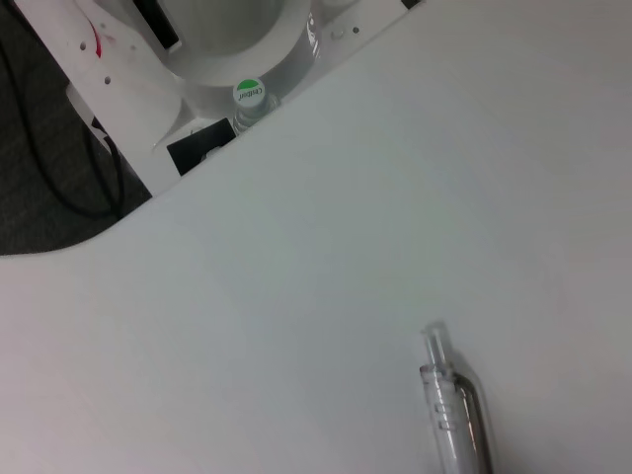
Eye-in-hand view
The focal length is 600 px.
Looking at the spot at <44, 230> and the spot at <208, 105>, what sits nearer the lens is the spot at <208, 105>.
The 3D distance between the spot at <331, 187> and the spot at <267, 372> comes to 0.067 m.
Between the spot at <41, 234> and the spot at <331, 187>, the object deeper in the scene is the spot at <41, 234>.
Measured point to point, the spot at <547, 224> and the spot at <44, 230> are 0.917 m apart.
